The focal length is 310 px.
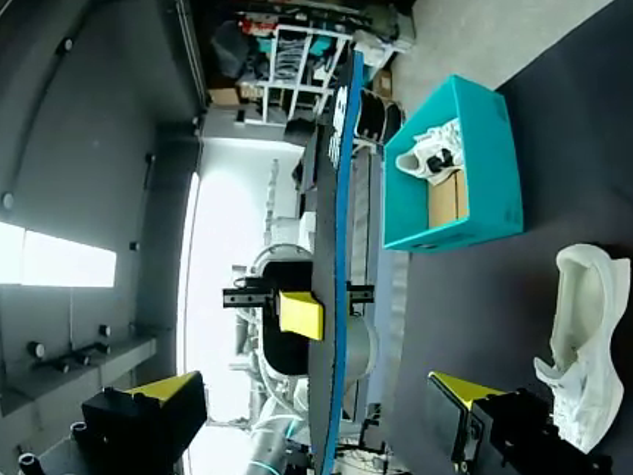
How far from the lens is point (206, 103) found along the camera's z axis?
4.97m

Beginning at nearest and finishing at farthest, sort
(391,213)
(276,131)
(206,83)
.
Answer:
(391,213), (206,83), (276,131)

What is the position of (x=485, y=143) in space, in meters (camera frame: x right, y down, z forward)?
(0.300, -0.175, 0.477)

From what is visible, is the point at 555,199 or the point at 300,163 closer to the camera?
the point at 555,199

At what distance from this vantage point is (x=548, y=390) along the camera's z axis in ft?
1.12

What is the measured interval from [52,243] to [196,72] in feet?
12.50

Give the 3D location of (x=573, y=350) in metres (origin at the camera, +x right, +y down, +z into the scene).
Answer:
(0.345, 0.141, 0.284)

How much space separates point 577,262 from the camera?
25.9 cm

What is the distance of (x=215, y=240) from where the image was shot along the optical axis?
15.871 feet

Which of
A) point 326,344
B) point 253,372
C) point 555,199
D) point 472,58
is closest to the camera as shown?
point 326,344

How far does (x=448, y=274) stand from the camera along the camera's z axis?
70.9 centimetres

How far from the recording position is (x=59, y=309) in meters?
2.32

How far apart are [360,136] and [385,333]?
1054 mm

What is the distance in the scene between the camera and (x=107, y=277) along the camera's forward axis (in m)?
2.06

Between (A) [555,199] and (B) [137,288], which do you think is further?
(B) [137,288]

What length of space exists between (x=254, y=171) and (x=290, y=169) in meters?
0.59

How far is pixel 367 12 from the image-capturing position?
2.55 metres

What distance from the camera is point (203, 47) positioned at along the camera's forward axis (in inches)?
148.31

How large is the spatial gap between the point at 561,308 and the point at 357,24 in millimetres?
3230

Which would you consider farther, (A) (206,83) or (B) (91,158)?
(A) (206,83)

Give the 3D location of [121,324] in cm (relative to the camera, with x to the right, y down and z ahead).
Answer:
(-300.2, 126.1, 390.7)

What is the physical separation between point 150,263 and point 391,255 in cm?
459.7

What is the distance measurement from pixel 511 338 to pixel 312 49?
3.55 m
